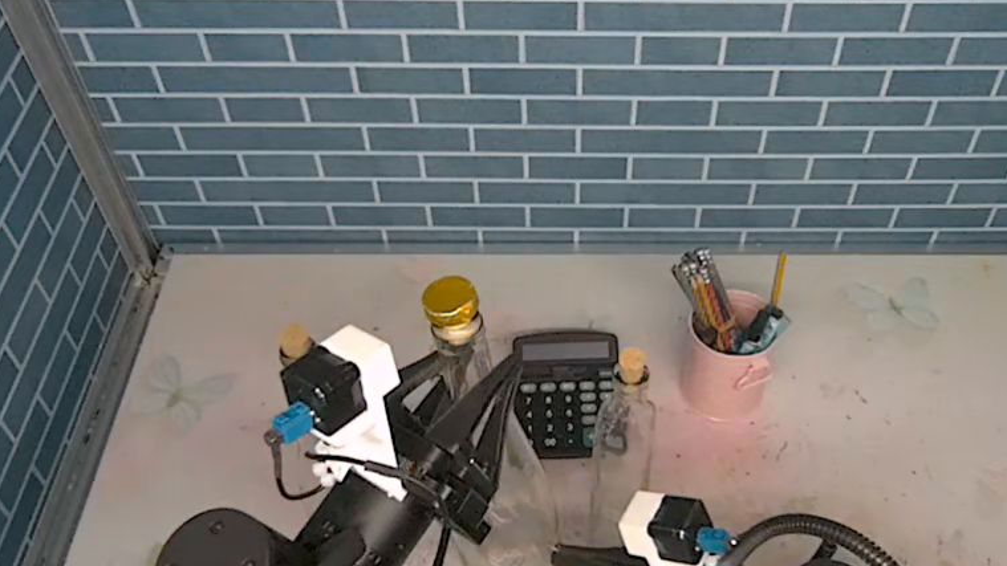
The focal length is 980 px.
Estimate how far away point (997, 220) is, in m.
1.253
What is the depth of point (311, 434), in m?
0.478
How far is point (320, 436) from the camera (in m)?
0.475
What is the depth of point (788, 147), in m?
1.155
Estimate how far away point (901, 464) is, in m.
1.035
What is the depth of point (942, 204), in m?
1.234
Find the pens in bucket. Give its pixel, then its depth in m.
(695, 272), 0.970 m
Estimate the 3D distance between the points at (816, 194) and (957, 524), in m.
0.435
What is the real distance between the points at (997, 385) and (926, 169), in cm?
27.2
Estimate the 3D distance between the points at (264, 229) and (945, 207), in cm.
86.8
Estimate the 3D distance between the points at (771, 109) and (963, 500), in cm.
47.3
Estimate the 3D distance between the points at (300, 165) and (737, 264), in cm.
54.1
